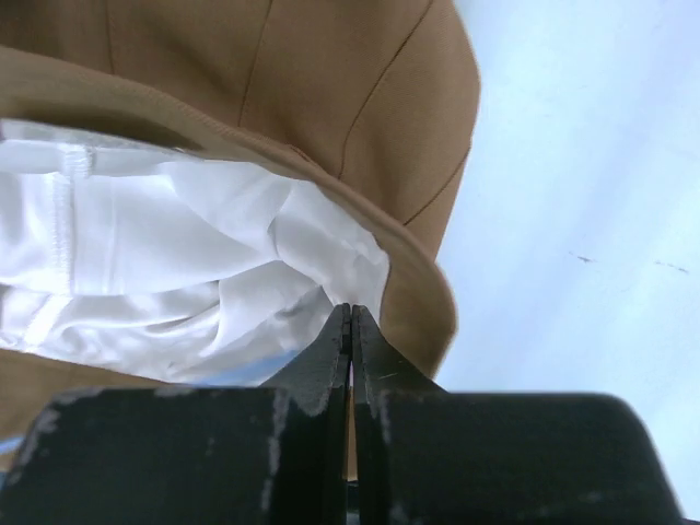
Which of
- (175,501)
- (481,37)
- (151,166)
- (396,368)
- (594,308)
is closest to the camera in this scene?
(175,501)

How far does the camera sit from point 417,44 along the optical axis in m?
0.154

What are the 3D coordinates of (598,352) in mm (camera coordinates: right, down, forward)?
(148, 53, 257)

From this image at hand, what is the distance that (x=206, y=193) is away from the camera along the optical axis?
0.153 m

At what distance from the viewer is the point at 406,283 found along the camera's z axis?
153 millimetres

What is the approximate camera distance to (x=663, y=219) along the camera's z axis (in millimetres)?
229

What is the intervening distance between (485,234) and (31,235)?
192 millimetres

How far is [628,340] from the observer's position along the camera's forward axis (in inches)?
10.09

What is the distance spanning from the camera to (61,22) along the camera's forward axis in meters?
0.143

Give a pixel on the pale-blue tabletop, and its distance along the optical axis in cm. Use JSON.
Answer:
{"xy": [591, 219], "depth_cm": 22.5}

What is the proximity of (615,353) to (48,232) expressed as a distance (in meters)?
0.292

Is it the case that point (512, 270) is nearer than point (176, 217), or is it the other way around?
point (176, 217)

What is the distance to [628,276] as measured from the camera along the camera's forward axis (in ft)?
0.787

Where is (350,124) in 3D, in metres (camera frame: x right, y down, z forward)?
(-0.002, -0.056, 0.170)

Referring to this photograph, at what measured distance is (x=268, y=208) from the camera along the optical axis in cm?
16.1

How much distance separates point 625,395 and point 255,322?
0.791ft

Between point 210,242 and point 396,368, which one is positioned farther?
point 210,242

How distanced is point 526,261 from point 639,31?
0.118m
